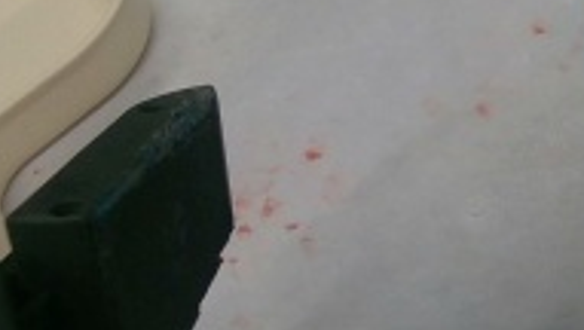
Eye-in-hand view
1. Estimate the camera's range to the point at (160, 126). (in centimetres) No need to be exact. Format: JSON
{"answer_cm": 10}
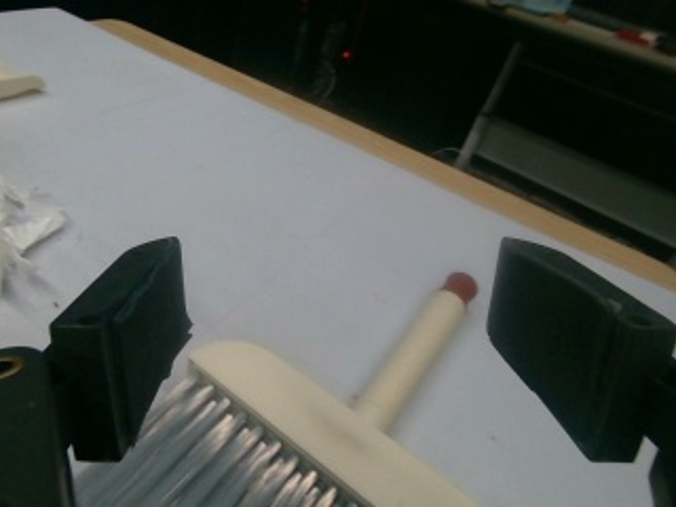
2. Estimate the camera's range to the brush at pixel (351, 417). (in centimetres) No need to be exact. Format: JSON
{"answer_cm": 22}
